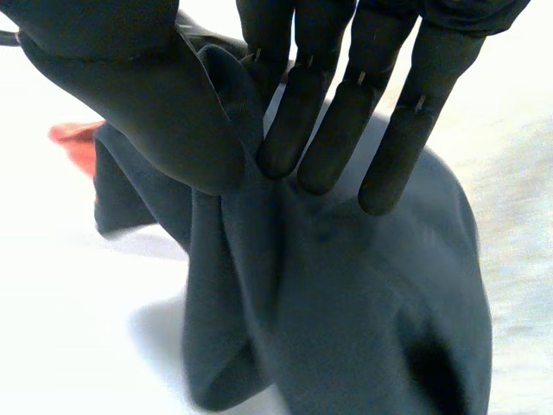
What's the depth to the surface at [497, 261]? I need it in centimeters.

52.6cm

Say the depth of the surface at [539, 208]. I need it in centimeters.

49.8cm

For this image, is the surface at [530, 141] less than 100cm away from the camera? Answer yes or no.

yes

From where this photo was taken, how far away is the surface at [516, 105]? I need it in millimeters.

553mm

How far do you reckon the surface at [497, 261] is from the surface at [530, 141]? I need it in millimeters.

194mm

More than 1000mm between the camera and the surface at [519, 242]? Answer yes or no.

no

